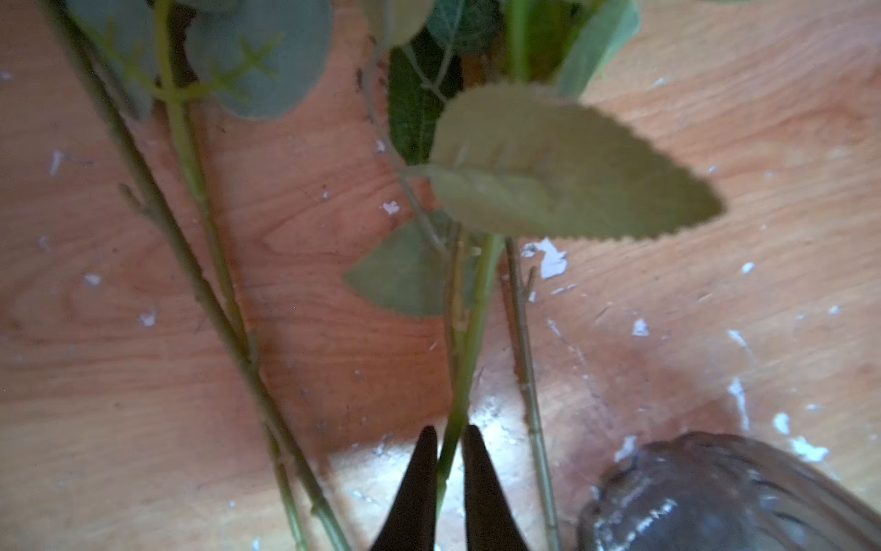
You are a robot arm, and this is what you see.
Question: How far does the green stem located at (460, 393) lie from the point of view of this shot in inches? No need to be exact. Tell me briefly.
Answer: It's about 4 in away.

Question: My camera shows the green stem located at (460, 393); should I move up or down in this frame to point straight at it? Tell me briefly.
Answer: Up.

